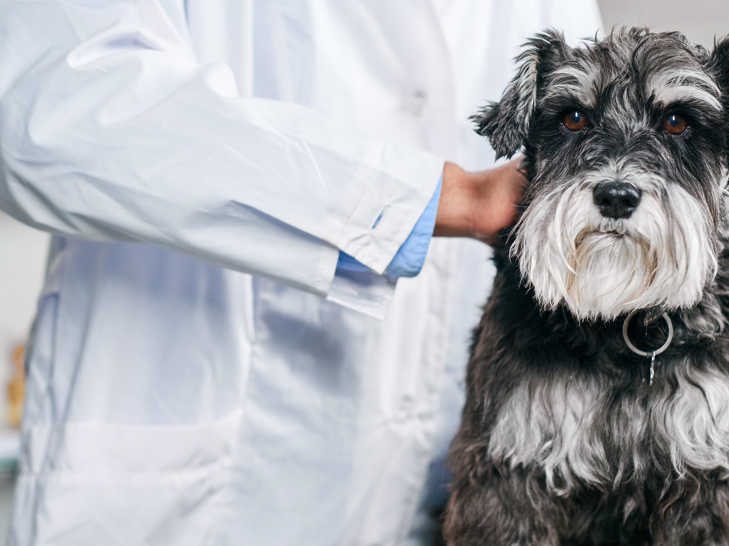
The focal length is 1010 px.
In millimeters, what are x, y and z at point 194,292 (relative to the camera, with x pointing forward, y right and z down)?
(1151, -195, 23)

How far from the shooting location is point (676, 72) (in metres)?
0.79

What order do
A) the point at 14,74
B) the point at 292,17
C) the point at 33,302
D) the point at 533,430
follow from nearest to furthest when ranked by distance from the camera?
the point at 533,430, the point at 14,74, the point at 292,17, the point at 33,302

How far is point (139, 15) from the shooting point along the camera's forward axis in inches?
41.3

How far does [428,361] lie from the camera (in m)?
1.25

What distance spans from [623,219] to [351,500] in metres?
0.59

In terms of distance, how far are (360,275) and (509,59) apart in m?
0.51

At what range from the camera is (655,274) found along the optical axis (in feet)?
2.49

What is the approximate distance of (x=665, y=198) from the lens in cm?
75

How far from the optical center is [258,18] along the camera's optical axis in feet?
3.93

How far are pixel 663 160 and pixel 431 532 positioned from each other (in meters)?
0.65

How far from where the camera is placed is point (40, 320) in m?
1.18

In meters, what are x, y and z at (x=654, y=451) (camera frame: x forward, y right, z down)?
(0.82, 0.23, 0.14)

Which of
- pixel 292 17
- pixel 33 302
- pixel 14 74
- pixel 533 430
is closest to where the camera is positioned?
pixel 533 430

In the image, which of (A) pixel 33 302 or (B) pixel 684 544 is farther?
(A) pixel 33 302

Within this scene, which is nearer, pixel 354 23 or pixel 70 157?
pixel 70 157

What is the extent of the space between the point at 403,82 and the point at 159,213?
0.42m

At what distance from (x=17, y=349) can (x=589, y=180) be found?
2154 millimetres

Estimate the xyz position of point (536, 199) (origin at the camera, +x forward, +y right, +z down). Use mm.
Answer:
(798, 133, -57)

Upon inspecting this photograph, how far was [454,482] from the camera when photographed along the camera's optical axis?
917 mm

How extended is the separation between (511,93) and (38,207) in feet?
1.52

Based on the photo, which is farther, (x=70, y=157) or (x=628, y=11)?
(x=628, y=11)

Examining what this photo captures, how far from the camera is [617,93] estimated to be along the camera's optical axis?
801mm
